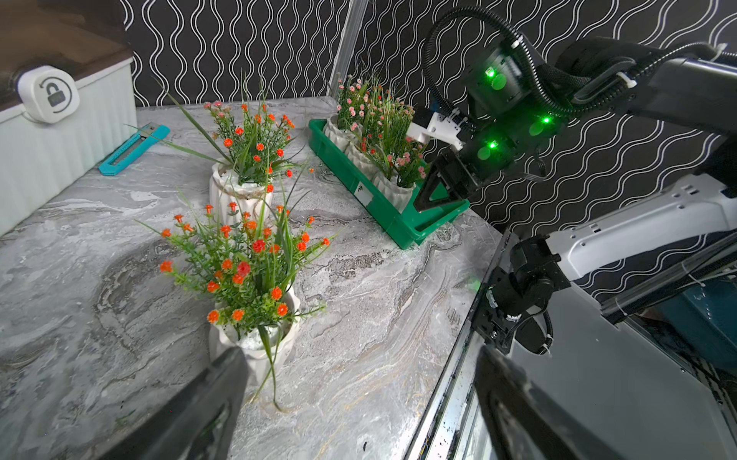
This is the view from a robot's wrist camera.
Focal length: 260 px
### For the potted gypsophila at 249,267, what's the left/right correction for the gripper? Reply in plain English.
7.8 cm to the left, approximately.

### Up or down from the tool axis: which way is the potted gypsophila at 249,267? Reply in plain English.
For pointing at the potted gypsophila at 249,267, the required vertical shift in the gripper's own frame is down.

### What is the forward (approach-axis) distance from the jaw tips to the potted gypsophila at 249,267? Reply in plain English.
That'd be 8.3 cm.

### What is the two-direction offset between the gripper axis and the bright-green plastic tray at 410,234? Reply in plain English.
It's 9.4 cm to the right and 16.5 cm down in the gripper's frame.

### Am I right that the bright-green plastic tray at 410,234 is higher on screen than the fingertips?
Yes.

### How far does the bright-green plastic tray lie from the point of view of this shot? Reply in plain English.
About 50.2 cm from the camera.

